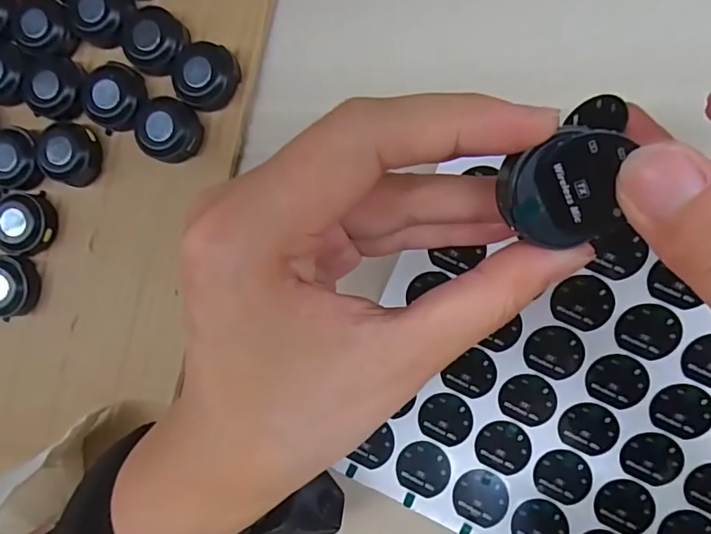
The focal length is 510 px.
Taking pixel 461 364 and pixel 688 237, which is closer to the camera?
pixel 688 237

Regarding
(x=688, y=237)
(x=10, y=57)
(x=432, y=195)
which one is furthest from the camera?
(x=10, y=57)

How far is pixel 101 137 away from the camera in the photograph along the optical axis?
25.3 centimetres

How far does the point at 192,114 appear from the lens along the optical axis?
240 mm

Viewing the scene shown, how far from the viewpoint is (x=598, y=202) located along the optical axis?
12.2 centimetres

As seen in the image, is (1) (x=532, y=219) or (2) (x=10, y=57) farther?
(2) (x=10, y=57)

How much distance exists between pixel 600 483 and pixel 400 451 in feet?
0.291

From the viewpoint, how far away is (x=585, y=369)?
0.219 meters

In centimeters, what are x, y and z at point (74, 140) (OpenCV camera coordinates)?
(-13.6, -6.1, 24.4)

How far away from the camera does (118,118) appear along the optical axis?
0.243 m

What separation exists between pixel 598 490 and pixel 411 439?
85 mm

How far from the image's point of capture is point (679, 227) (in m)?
0.107

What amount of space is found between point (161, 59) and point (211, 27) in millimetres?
30

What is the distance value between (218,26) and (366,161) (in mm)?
181

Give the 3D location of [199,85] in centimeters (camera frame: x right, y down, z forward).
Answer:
(-7.2, -8.4, 23.3)

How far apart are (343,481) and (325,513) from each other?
27 millimetres

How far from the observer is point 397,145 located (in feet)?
0.356

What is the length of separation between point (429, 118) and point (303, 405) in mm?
75

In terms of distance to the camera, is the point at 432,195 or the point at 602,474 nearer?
the point at 432,195

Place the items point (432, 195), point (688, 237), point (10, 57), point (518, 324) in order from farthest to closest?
point (10, 57), point (518, 324), point (432, 195), point (688, 237)

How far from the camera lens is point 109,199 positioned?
0.848 feet

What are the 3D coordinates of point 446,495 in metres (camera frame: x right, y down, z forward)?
(0.042, 0.104, 0.231)

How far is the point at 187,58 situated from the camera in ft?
0.768
